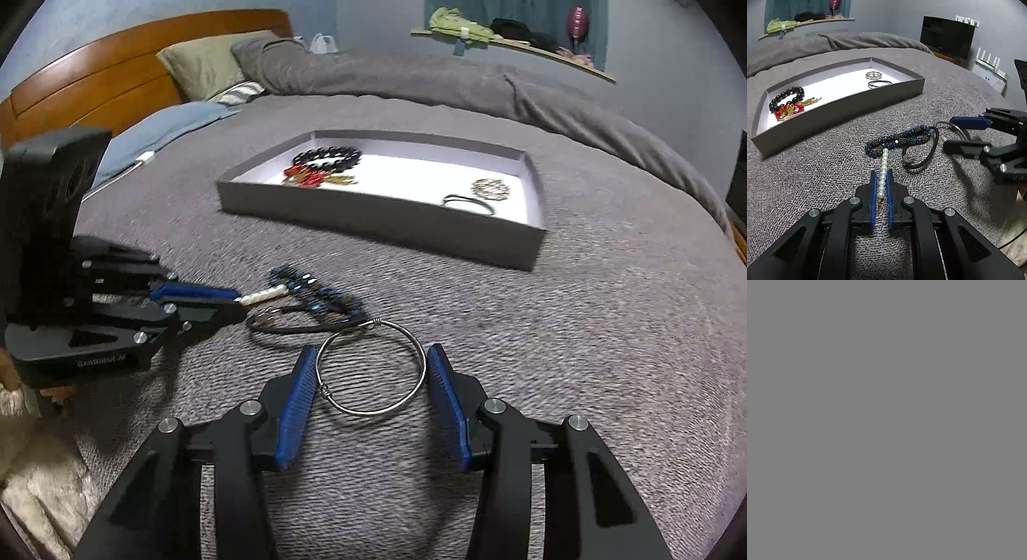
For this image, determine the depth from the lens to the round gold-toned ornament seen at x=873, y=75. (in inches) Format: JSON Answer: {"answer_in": 11.3}
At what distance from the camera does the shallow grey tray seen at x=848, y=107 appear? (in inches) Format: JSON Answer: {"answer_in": 6.4}
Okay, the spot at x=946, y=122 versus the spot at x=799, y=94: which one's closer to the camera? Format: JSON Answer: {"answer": "spot at x=946, y=122"}
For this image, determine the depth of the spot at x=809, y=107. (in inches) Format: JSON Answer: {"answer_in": 7.7}
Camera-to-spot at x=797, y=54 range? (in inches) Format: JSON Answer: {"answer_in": 18.5}
